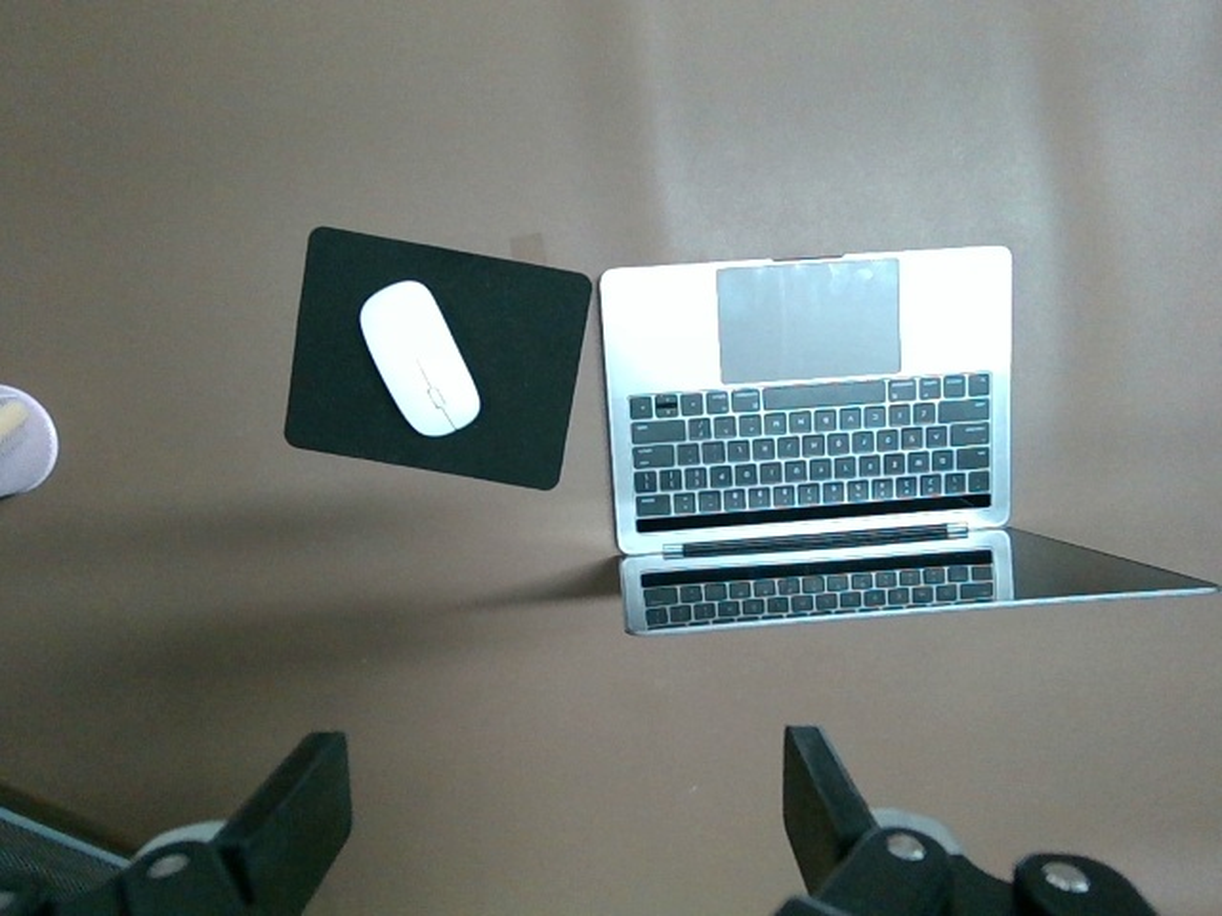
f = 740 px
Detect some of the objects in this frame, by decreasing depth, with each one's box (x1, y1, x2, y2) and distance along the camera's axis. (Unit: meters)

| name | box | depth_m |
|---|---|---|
| silver laptop | [600, 246, 1022, 634] | 0.553 |
| black mouse pad | [284, 227, 592, 489] | 0.541 |
| white cup | [0, 385, 59, 498] | 0.527 |
| white computer mouse | [359, 281, 481, 437] | 0.520 |

